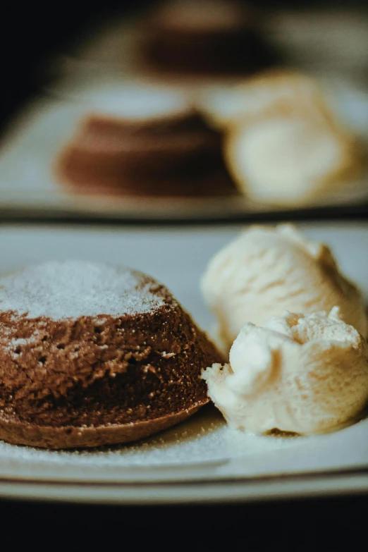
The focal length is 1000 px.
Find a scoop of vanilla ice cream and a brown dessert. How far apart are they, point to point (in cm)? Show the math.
Scoop of vanilla ice cream: at (276, 281), depth ≈ 29.8 cm
Brown dessert: at (144, 148), depth ≈ 43.9 cm
Gap in the image plane ≈ 7.3 cm
Depth gap = 43.9 − 29.8 = 14.1 cm
Straight-line distance = √(gap in the image plane² + depth gap²) = √(7.3² + 14.1²) = 15.9 cm
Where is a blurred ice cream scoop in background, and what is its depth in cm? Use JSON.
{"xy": [285, 141], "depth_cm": 44.3}
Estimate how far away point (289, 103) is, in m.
0.468
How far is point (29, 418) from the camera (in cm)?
27.6
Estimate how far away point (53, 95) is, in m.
0.576
